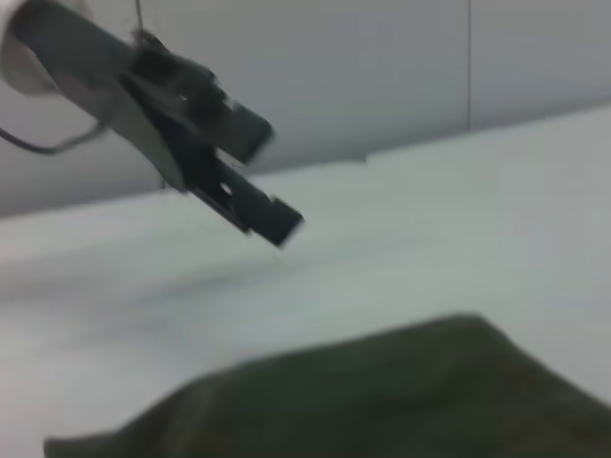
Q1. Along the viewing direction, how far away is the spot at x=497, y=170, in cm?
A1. 83.9 cm.

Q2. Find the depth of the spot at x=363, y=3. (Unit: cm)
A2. 94.5 cm.

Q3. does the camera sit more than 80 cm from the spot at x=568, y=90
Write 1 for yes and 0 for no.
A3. 1

